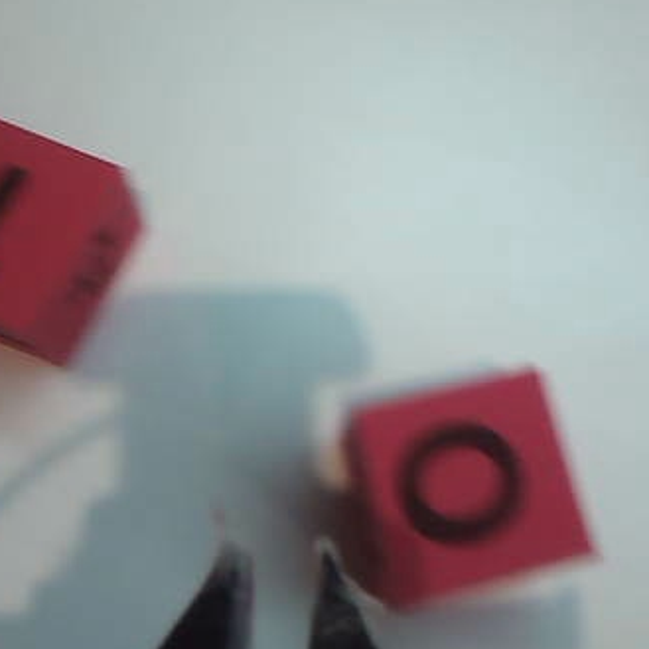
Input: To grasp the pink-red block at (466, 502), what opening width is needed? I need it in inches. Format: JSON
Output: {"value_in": 2.0}
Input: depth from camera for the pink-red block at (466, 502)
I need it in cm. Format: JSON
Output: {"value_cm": 21.7}
